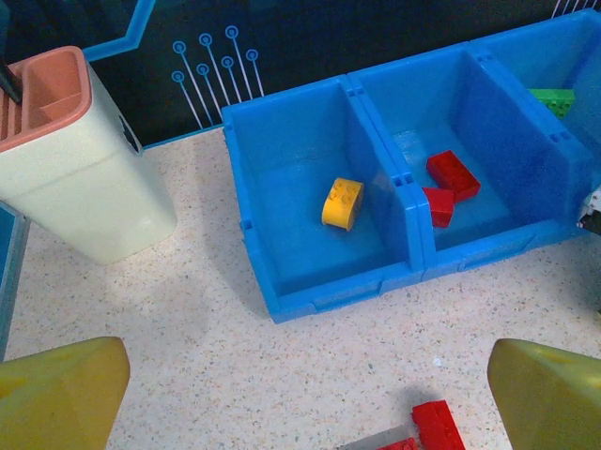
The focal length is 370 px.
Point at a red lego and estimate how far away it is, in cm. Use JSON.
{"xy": [445, 168], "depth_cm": 45.0}
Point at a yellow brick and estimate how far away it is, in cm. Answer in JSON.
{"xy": [345, 197], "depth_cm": 41.9}
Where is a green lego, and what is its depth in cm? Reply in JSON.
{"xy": [558, 100], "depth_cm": 47.4}
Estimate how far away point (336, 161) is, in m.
0.499
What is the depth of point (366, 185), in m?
0.428
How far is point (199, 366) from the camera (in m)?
0.378
